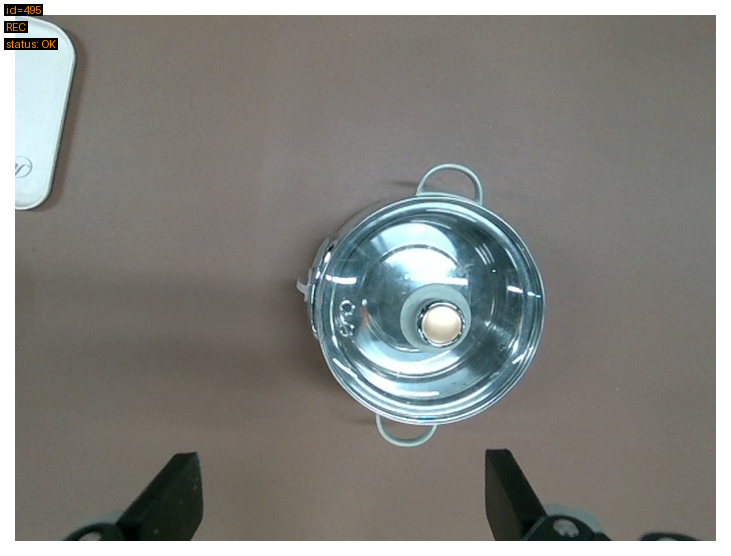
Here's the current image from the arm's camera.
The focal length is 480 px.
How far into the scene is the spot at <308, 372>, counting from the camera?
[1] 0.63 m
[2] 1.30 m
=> 1
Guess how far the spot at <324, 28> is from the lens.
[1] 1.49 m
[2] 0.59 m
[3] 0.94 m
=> 2
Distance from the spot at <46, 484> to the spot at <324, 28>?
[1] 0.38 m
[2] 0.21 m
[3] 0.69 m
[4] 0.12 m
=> 3
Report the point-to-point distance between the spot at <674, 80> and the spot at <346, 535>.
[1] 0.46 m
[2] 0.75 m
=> 2
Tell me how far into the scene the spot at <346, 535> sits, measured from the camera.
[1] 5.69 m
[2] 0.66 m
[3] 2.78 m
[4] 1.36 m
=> 2
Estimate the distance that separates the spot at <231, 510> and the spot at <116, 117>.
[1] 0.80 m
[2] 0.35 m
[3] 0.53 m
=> 3
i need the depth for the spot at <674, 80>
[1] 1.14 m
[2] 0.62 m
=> 2
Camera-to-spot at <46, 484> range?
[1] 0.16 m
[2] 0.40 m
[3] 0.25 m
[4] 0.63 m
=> 4
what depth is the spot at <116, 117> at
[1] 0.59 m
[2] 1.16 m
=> 1
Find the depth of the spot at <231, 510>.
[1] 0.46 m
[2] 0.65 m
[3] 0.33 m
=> 2
